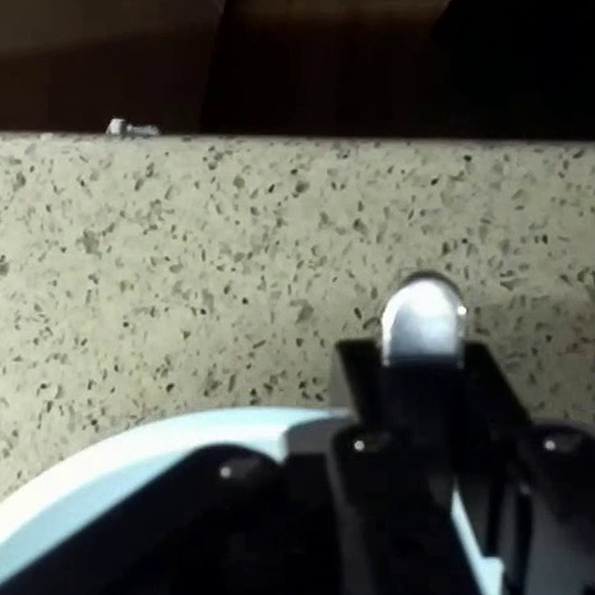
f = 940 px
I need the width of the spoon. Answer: 1.4 centimeters.
